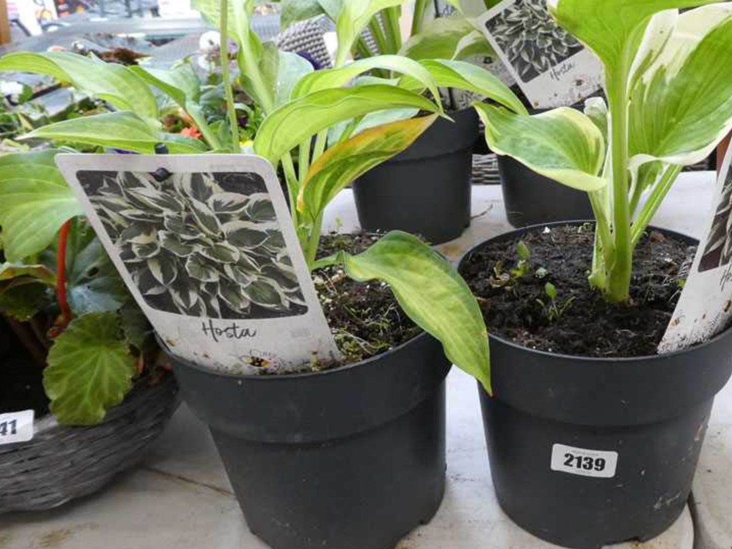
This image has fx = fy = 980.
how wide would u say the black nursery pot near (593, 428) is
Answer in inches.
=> 8.0 in
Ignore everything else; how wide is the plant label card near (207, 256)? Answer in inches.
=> 4.2 in
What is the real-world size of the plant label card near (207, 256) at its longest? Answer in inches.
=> 7.2 in
